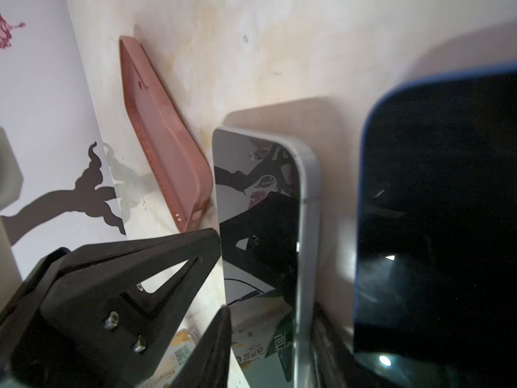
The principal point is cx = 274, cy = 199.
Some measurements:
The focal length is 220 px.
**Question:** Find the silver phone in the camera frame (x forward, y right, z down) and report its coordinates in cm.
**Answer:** [8.4, -0.2, -0.9]

